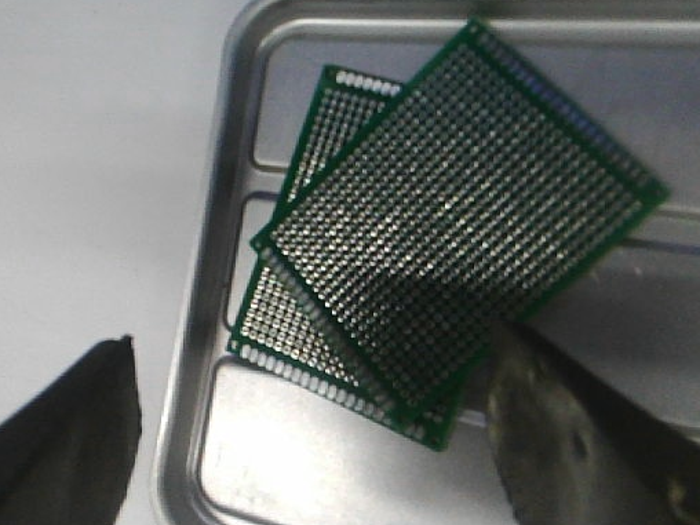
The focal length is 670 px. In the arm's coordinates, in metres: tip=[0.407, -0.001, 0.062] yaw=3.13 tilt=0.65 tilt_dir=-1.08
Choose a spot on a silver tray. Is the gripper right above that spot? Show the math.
Silver tray: pixel (262, 460)
Going straight down, the gripper lands at: (379, 366)
Gap right in the picture: about -0.033 m
Gap up in the picture: about -0.023 m
Picture right, in the arm's axes = (cos(yaw), sin(yaw)) = (cos(3.13), sin(3.13)) = (-1.000, 0.012)
Picture up, in the arm's axes = (-sin(yaw), cos(yaw)) = (-0.012, -1.000)
Move = gap right * picture right + gap up * picture up = -0.033 * (-1.000, 0.012) + (-0.023) * (-0.012, -1.000) = (0.033, 0.023) m
Goal = tip + move = (0.407, -0.001) + (0.033, 0.023) = (0.440, 0.022) m
Length of the move = sqrt(0.033^2 + 0.023^2) = 0.040 m
Lined up (within 0.02 m)? 0.040 >= 0.02, so no
